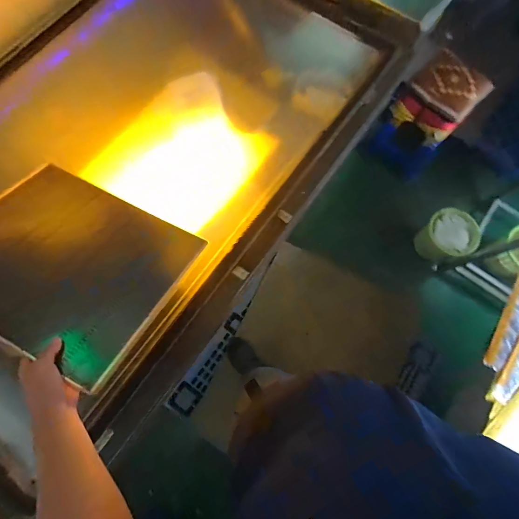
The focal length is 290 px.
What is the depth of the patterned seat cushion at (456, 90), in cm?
140.1
